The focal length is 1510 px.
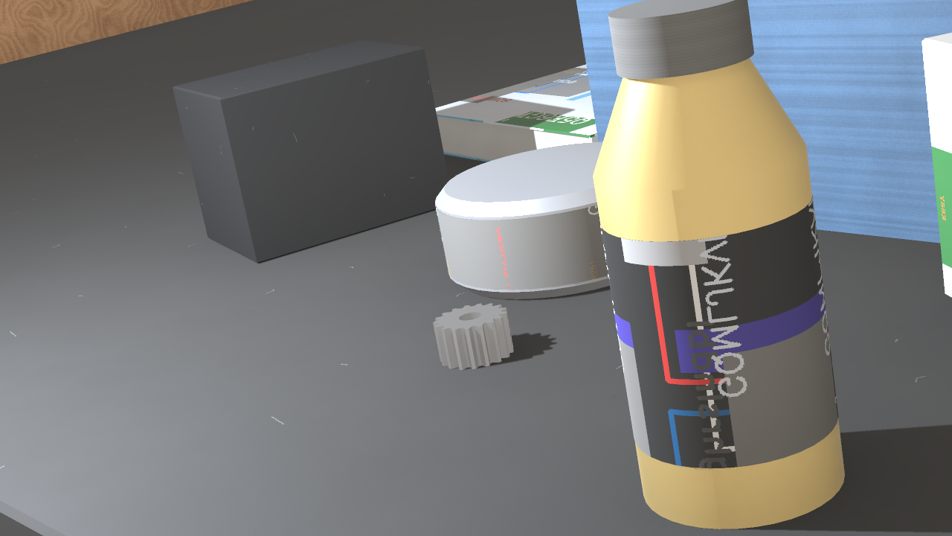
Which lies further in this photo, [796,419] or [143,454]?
[143,454]

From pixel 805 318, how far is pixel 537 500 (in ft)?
0.272

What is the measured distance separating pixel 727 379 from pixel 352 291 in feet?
0.855

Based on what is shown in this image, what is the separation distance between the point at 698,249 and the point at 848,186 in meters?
0.220

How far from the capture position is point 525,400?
1.419ft

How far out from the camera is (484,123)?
0.732 m

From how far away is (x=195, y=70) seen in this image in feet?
4.150

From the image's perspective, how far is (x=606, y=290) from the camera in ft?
1.688

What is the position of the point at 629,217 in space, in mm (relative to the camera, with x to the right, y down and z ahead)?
(33, -11, 325)

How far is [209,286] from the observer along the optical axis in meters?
0.609

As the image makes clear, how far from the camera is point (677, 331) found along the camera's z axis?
327mm

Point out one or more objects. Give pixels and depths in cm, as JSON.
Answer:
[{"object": "bottle", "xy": [715, 274], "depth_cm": 32.0}, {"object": "can", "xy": [525, 225], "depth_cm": 50.8}]

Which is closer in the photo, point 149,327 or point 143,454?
point 143,454

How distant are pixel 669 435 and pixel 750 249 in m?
0.048

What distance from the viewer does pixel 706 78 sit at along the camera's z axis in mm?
318

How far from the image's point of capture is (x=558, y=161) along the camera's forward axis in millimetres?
555

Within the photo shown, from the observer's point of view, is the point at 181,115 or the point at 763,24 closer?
the point at 763,24

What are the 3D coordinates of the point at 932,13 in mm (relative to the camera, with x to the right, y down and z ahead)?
(143, -80, 475)
